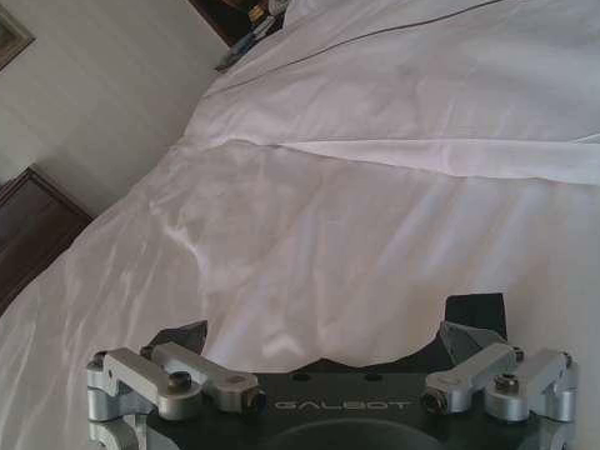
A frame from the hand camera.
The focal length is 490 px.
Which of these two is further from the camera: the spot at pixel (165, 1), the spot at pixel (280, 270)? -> The spot at pixel (165, 1).
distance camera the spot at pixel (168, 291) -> 73.0 cm.
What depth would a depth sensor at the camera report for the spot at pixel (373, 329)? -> 39.5 cm.
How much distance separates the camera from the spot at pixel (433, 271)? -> 38.9 cm.
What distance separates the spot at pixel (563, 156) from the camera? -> 33.8 cm.
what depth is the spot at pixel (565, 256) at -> 31.4 cm.
